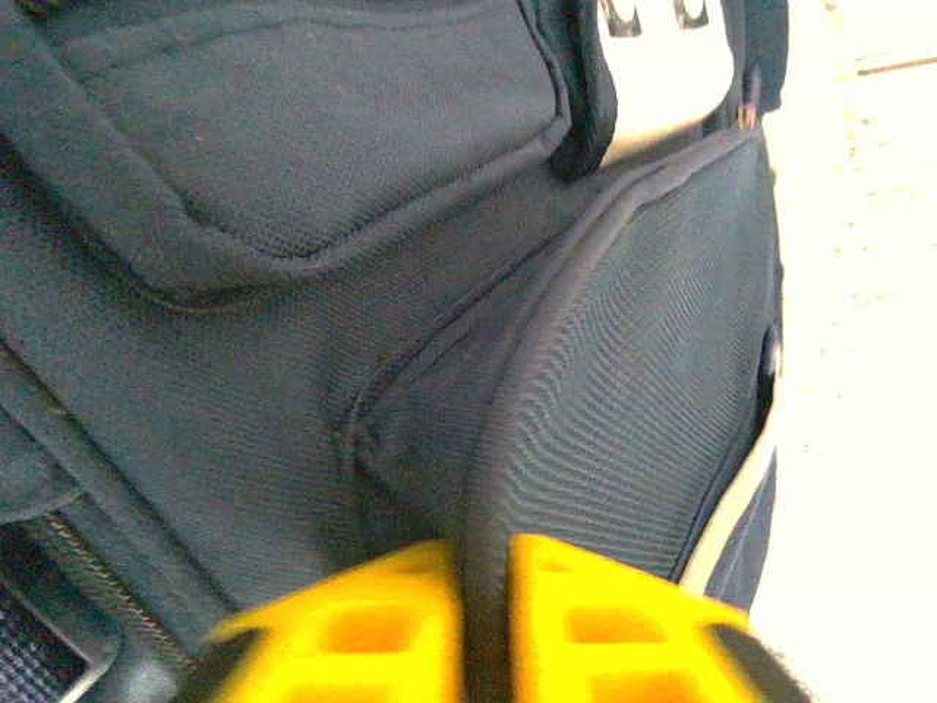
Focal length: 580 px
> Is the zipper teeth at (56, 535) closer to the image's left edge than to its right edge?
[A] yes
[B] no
[A] yes
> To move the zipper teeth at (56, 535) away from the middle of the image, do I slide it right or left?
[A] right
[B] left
[B] left
